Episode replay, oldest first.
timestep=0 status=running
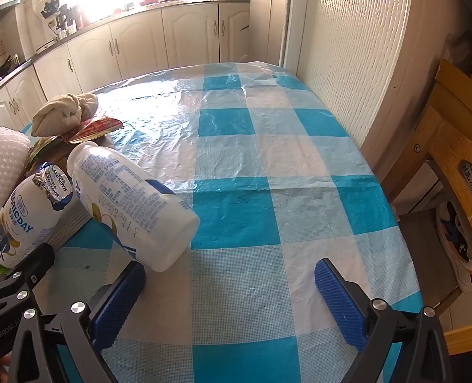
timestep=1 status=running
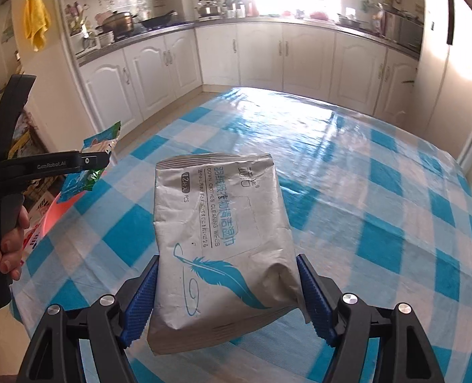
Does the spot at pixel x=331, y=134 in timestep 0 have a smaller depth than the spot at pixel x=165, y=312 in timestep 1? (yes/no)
no
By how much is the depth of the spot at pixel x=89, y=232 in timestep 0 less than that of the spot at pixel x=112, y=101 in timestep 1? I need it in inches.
38.8 in
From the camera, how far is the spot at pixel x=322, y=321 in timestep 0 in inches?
3.4 in
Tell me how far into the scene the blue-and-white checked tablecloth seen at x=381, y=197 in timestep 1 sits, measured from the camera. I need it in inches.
7.9 in
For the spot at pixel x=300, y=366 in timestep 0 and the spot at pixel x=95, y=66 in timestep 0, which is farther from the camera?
the spot at pixel x=95, y=66 in timestep 0
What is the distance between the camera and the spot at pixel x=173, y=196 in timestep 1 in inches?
5.2 in
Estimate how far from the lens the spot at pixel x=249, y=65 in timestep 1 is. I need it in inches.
62.0 in
